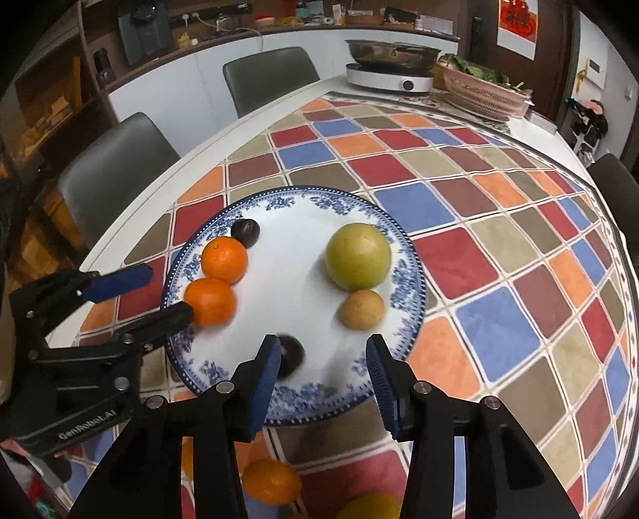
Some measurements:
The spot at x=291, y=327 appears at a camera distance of 17.6 centimeters.
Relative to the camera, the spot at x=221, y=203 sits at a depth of 27.3 centimeters.
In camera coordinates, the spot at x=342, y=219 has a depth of 22.6 centimeters.
